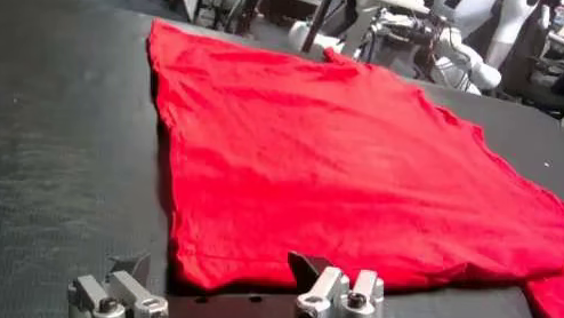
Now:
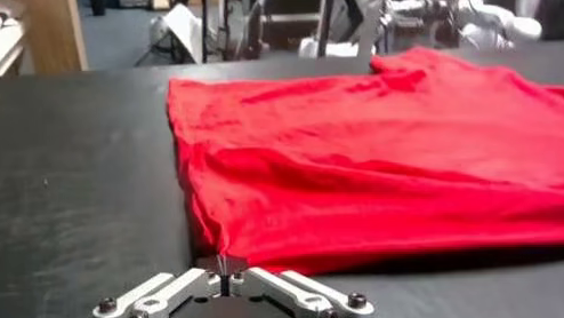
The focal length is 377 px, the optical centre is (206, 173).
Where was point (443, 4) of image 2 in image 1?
[428, 30]
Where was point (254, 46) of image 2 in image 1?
[248, 13]
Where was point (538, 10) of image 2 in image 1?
[504, 63]
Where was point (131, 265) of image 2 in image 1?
[79, 194]
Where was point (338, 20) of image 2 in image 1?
[335, 13]
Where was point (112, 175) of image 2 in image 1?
[78, 111]
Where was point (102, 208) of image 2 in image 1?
[63, 139]
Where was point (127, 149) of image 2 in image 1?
[98, 89]
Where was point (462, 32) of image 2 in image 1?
[437, 62]
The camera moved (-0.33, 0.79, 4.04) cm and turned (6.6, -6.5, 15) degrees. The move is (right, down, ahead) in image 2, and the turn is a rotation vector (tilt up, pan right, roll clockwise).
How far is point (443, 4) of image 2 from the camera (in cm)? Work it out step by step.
Match in image 1: (428, 30)
Lens distortion: small
With the camera's turn undone = (428, 30) rotated by (-6.6, 6.5, -15) degrees = (436, 11)
Parallax in x = 436 - 443 = -7 px, too small to triangulate
Depth by eye ≈ 149.4 cm
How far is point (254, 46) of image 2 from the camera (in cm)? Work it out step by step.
Match in image 1: (248, 13)
Lens distortion: small
With the camera's turn undone = (248, 13) rotated by (-6.6, 6.5, -15) degrees = (252, 49)
Parallax in y = 49 - 46 = 3 px, too small to triangulate
Depth by eye ≈ 223.1 cm
